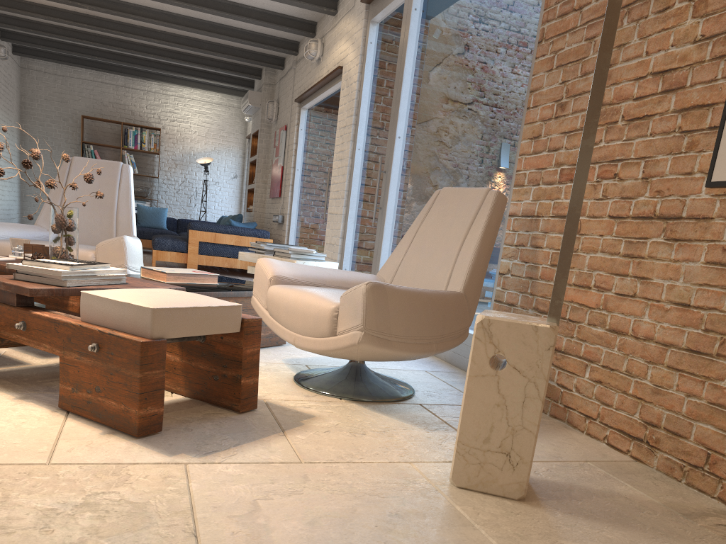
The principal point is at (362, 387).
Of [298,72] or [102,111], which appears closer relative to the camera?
[298,72]

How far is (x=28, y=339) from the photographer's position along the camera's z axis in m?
2.14

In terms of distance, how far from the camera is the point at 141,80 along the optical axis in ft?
36.9

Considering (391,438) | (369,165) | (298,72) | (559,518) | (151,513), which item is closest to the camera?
(151,513)

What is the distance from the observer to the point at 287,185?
8335 mm

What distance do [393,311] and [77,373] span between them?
1125 mm

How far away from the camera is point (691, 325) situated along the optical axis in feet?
6.93

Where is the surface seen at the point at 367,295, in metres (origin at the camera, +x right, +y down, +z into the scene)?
(0.02, -0.34, 2.28)

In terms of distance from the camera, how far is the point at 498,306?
3.27 m

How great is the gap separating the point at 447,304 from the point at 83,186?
299 centimetres

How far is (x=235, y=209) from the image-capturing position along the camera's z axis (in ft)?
40.5

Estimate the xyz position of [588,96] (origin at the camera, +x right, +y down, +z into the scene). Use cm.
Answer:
(97, -125, 266)

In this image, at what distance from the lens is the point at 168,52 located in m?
9.12

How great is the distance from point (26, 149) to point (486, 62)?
33.4 feet

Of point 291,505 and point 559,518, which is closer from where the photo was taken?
point 291,505

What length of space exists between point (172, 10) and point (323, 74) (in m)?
2.20

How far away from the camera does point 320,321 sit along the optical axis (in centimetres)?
250

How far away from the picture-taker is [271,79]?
940 centimetres

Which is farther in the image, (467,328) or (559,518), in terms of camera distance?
(467,328)

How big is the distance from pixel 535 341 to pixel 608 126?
137 cm

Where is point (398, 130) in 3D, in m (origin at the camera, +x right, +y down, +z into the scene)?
(0.28, -2.00, 4.82)

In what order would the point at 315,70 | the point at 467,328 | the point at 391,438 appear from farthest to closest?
the point at 315,70 > the point at 467,328 > the point at 391,438

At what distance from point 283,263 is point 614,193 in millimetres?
1523
